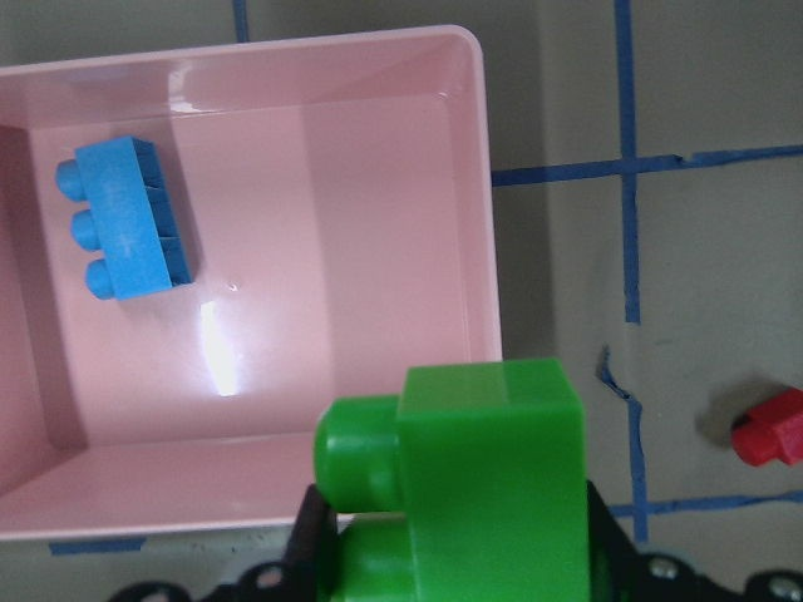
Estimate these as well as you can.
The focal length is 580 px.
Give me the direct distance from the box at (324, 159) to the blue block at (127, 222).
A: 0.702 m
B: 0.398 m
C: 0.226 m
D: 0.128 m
D
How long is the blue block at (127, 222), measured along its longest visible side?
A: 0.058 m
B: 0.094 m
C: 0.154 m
B
